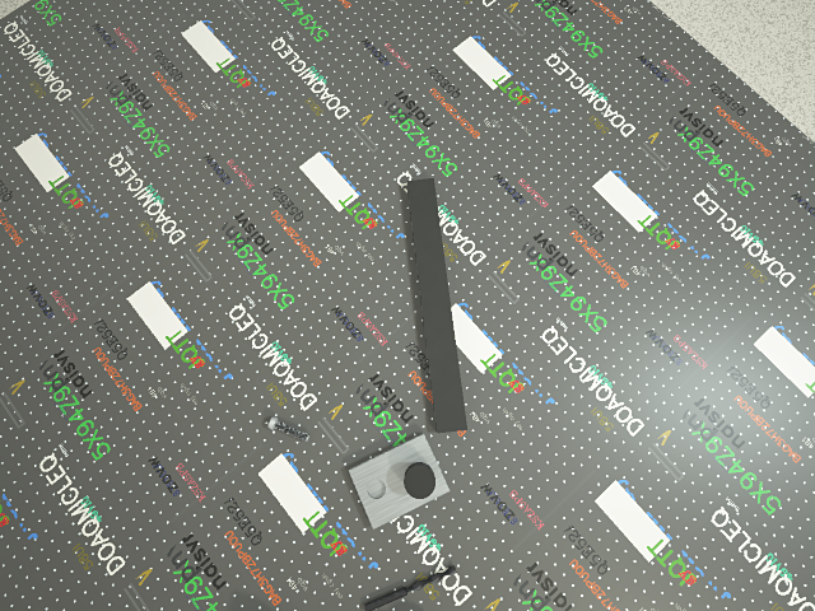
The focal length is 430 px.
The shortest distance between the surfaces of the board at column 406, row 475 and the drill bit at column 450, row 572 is 4.7 cm.
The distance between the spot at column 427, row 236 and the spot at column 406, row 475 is 19.2 cm.
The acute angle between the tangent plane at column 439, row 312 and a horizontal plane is 0°.
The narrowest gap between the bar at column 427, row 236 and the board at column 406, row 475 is 0.9 cm.
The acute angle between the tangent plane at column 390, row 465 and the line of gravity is 90°.
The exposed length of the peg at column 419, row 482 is 1.5 cm.
